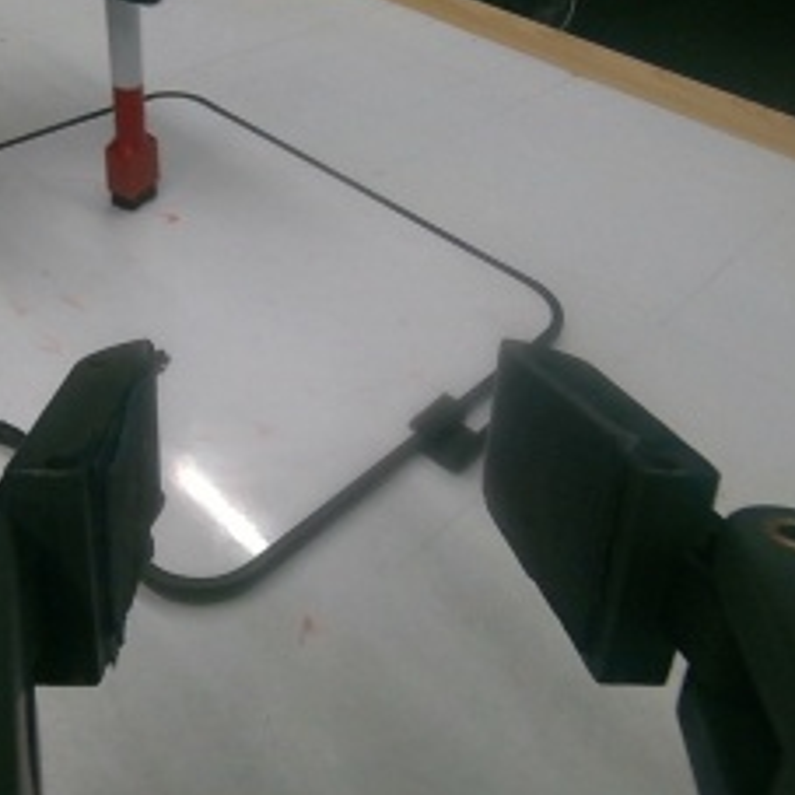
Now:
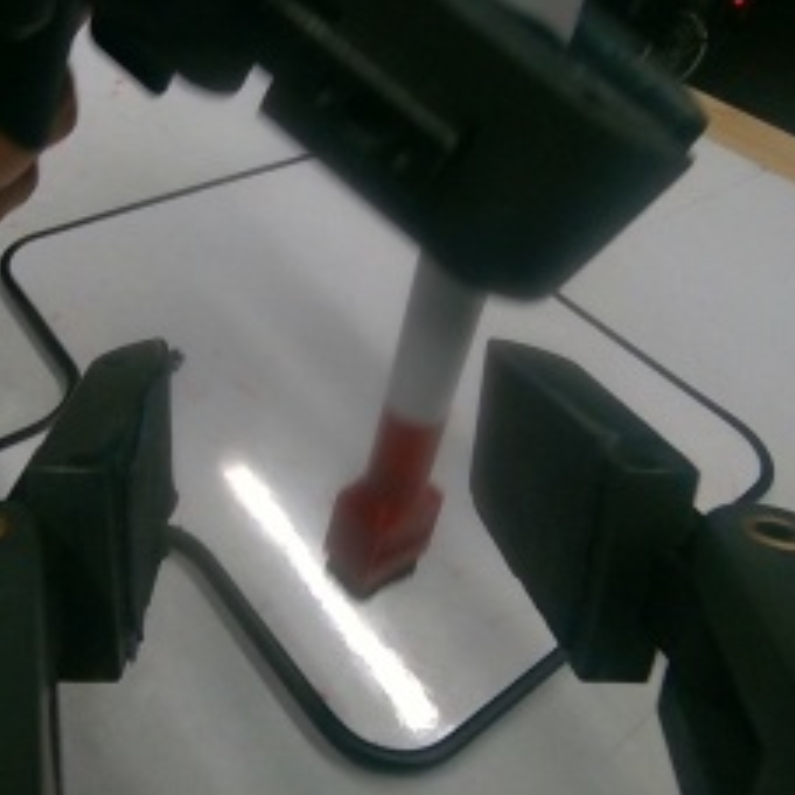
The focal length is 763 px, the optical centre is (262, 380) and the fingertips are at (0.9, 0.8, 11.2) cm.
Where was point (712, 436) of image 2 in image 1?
[511, 296]
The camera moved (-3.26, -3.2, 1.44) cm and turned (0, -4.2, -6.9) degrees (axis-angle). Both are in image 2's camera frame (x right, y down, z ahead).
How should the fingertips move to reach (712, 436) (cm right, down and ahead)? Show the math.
In image 1: (511, 296)
Lens distortion: small
With the camera's turn undone = (511, 296) rotated by (0, 4.2, 6.9) degrees = (583, 328)
Parallax in x = 583 - 712 = -129 px
Pixels from centre = 583 - 262 = 321 px
Depth = (focal length * move right - pixels from centre * move ahead) / parallax = (763 * (-3.26) - 321 * 1.44) / (-129) = (-2487.38 - 462.24) / (-129) = -2949.62 / (-129) = 22.9 cm
Right of the camera = (x - centre x) * depth / focal length = (712 - 262) * 22.9 / 763 = 13.5 cm
Down from the camera = (y - centre y) * depth / focal length = (436 - 380) * 22.9 / 763 = 1.7 cm
From the fingertips = (right, down, depth) - fingertips = (13.5, 1.7, 22.9) - (0.9, 0.8, 11.2) = (12.6, 0.9, 11.7) cm
If I closed now, would that point be between the fingertips? no
